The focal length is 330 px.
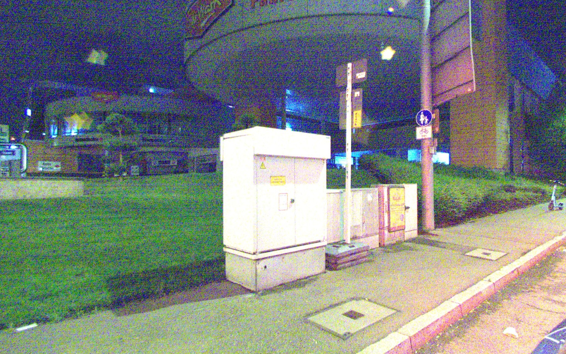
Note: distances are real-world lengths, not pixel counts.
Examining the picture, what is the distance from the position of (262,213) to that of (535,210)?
13.4 meters

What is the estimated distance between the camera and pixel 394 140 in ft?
148

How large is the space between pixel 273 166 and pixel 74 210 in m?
4.06

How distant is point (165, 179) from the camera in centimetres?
1222

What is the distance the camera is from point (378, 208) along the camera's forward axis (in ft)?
20.7

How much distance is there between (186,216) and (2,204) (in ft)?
9.90

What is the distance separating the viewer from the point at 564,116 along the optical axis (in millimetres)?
27897

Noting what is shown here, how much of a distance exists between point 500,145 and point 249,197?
2545 centimetres

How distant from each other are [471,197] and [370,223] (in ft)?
19.8

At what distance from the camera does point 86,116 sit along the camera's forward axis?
5427cm

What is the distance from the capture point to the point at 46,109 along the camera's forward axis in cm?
5348

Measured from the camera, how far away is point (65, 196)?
21.7 ft

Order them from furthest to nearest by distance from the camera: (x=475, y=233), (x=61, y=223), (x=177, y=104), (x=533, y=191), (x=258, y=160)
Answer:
1. (x=177, y=104)
2. (x=533, y=191)
3. (x=475, y=233)
4. (x=61, y=223)
5. (x=258, y=160)

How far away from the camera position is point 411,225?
7205 millimetres

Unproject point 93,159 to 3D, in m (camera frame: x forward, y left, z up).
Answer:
(58.91, 33.47, 2.89)

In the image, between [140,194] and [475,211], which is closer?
[140,194]

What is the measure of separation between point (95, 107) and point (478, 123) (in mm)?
48617

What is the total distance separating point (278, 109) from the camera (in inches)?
1902

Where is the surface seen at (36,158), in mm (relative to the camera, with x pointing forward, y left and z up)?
(53775, 39478, 2894)

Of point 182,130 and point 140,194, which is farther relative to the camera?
point 182,130

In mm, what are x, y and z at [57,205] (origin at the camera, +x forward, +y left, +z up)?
(6025, 4058, -502)

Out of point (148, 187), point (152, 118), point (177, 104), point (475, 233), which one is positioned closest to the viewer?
point (475, 233)

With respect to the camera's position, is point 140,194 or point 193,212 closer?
point 193,212
